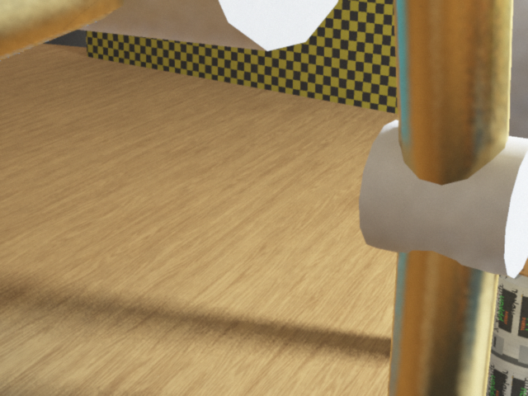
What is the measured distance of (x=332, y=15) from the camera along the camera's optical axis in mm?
4411

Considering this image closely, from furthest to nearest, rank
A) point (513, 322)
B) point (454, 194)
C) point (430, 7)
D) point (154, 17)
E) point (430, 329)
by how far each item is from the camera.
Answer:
1. point (513, 322)
2. point (430, 329)
3. point (454, 194)
4. point (430, 7)
5. point (154, 17)

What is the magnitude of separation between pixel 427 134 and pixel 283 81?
14.141ft

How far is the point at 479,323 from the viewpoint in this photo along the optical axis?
471 mm

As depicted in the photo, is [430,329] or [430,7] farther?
[430,329]

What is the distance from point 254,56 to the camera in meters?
4.787

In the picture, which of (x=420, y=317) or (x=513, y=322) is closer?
(x=420, y=317)

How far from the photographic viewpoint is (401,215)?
0.452m

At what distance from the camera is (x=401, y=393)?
19.34 inches

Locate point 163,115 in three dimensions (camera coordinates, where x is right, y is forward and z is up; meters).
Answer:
(-0.463, 4.182, 0.379)

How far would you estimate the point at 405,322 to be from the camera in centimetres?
47.9

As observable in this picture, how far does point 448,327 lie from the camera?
46.6cm

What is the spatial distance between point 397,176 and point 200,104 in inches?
158.21

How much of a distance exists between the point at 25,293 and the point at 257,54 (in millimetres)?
2716

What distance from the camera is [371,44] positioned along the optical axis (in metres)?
4.305

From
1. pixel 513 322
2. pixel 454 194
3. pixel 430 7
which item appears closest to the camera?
pixel 430 7

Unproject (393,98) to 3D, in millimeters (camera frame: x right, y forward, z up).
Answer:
(613, 4300, 472)

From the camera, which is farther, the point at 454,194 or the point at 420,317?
the point at 420,317

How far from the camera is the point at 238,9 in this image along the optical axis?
0.534 feet

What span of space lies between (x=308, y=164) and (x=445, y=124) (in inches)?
119.84

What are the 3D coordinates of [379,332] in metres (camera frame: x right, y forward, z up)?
(0.271, 2.137, -0.316)

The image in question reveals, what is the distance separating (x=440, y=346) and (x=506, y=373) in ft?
0.368

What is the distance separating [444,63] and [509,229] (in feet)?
0.285
